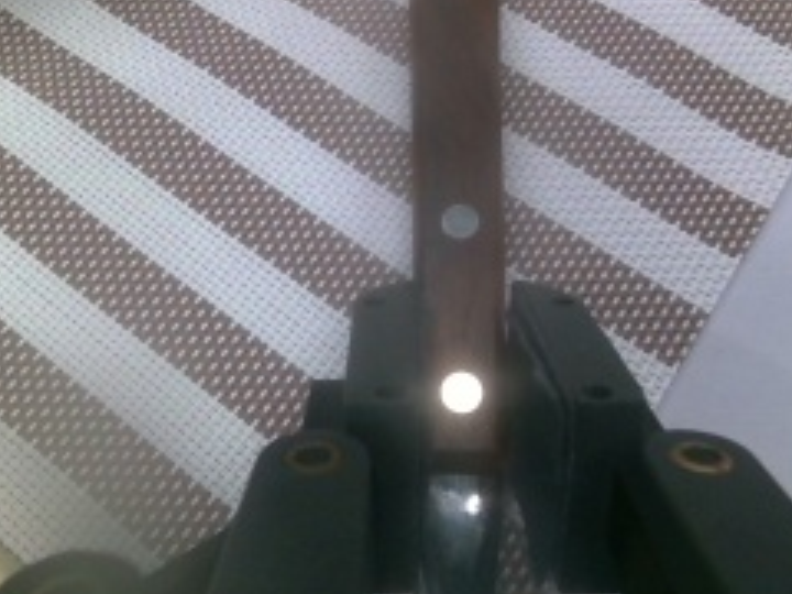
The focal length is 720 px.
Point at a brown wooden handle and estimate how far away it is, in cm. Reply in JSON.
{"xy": [460, 252], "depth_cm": 9.2}
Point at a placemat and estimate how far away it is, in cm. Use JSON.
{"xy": [57, 103], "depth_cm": 13.0}
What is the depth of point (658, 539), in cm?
6.1
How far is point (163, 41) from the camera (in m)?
0.14
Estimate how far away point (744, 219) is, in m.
0.12
